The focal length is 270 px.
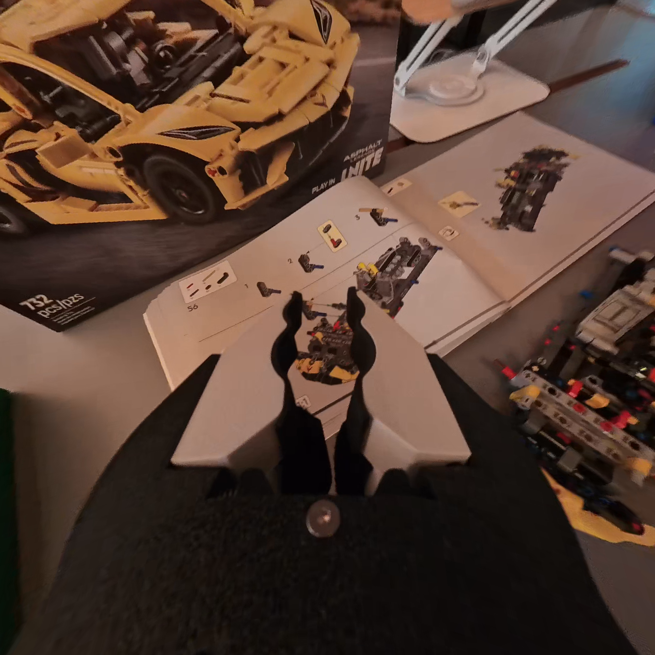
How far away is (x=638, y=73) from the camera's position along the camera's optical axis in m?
0.39

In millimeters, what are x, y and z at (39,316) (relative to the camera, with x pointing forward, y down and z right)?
(236, -10, -248)

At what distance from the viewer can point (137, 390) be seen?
0.754ft

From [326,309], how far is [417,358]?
0.515 feet

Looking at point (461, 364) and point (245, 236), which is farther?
point (245, 236)

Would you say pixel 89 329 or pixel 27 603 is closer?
pixel 27 603

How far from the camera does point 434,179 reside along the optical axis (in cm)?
31.6

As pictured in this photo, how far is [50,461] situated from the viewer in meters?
0.21

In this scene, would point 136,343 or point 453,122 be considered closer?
point 136,343

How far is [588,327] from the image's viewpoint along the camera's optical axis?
20.8 cm

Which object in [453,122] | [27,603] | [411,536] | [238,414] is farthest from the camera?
[453,122]

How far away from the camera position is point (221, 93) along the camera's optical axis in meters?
0.19

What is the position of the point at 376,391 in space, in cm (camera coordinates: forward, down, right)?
(8.1, 1.9, 1.4)

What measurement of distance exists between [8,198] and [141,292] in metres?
0.11

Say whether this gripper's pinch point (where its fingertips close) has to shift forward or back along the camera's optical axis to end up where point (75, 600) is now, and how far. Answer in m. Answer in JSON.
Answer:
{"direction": "back", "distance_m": 0.109}

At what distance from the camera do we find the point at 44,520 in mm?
192

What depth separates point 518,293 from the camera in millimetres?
241

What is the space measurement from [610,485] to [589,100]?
0.49 m

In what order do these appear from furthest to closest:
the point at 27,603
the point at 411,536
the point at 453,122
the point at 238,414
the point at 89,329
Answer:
the point at 453,122 → the point at 89,329 → the point at 27,603 → the point at 238,414 → the point at 411,536

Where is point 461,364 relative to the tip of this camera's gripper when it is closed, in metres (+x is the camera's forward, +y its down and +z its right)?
(0.068, 0.044, 0.107)

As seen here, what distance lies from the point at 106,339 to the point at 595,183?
1.718ft

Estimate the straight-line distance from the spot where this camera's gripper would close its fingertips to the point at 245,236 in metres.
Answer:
0.18

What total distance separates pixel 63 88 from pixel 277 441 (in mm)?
227

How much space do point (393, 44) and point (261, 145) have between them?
139mm

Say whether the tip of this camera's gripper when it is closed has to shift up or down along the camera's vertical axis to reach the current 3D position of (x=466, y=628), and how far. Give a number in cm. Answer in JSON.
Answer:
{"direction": "down", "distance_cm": 5.6}

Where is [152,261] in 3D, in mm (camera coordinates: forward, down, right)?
(255, -61, -162)

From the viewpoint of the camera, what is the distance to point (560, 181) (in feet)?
0.99
